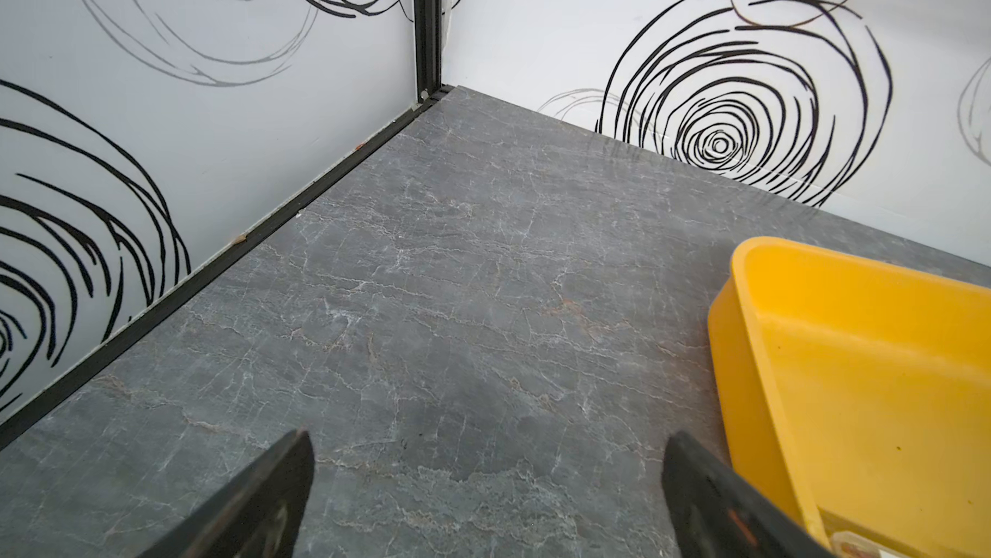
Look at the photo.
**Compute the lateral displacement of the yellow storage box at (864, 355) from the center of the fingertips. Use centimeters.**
right 31.0

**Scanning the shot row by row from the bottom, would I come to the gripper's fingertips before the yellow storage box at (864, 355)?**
yes

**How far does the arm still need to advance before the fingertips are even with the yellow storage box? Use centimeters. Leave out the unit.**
16.4

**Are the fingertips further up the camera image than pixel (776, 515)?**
yes

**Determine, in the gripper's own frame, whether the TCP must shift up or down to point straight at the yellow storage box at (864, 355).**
down

